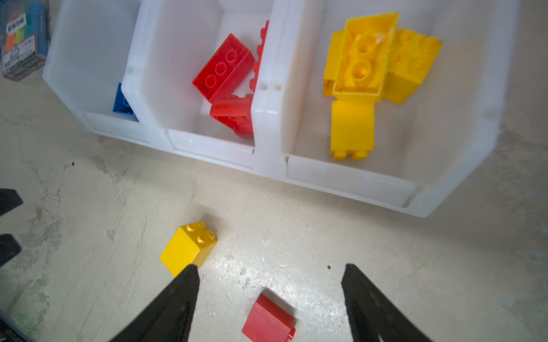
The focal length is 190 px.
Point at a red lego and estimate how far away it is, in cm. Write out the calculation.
Pixel: (229, 65)
Endpoints: (204, 97), (245, 46)
Size in pixels = √((245 − 204)² + (97 − 46)²) = 65 px
Physical size ≈ 6.6 cm
Depth = focal length × physical size ÷ size in pixels = 190 × 6.6 ÷ 65 = 19.3 cm
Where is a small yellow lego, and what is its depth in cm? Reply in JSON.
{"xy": [191, 245], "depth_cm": 18.8}
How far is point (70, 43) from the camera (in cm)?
20.2
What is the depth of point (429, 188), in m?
0.124
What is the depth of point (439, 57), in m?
0.146
